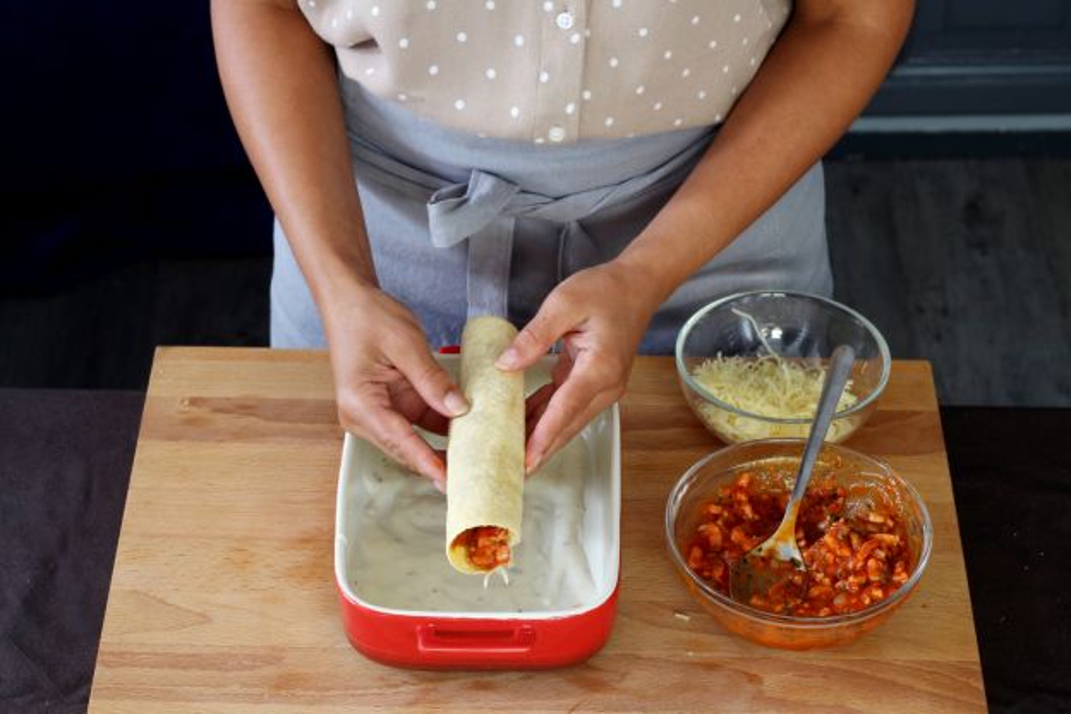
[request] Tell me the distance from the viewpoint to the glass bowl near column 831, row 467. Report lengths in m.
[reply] 1.529 meters
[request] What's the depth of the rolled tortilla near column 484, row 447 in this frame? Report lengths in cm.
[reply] 143.3 centimeters
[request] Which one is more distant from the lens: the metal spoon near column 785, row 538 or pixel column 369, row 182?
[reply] pixel column 369, row 182
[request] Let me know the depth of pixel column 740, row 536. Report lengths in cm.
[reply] 148.7 centimeters
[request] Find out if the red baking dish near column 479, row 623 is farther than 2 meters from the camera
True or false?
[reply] false
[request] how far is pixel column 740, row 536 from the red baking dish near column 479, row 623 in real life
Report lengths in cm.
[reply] 20.4 centimeters
